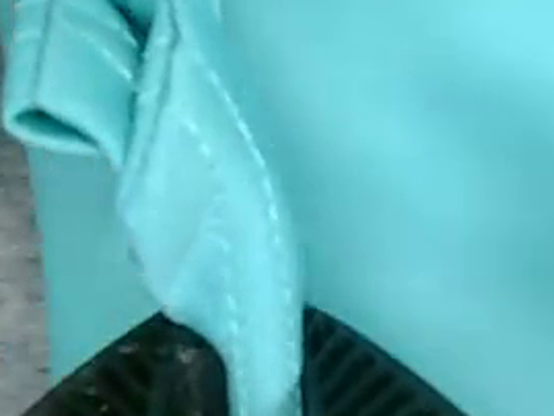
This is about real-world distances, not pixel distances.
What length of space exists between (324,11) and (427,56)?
1.9 centimetres

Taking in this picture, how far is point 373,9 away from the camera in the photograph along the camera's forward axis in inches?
5.79

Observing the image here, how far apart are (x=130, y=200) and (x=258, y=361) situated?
1.07 inches

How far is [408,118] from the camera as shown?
15.3 centimetres

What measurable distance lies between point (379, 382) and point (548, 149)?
0.219 feet

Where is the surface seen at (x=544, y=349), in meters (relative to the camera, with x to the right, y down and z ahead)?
(0.051, 0.027, 0.177)

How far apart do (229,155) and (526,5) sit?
0.06 m

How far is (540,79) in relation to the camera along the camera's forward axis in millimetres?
155

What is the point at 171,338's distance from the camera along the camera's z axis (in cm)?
11.9

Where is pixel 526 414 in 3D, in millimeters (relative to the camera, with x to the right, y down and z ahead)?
(49, 41, 182)

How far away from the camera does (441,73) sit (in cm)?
15.2

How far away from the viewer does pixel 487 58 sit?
15.3 centimetres

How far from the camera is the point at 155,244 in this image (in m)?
0.12

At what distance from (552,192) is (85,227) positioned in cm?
8.1

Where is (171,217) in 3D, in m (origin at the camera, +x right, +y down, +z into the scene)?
(-0.014, 0.001, 0.121)

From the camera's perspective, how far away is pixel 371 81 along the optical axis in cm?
15.0

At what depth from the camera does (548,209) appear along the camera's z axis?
16.5cm

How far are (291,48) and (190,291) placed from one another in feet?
0.15

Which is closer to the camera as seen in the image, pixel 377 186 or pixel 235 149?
pixel 235 149

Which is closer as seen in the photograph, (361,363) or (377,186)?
(361,363)
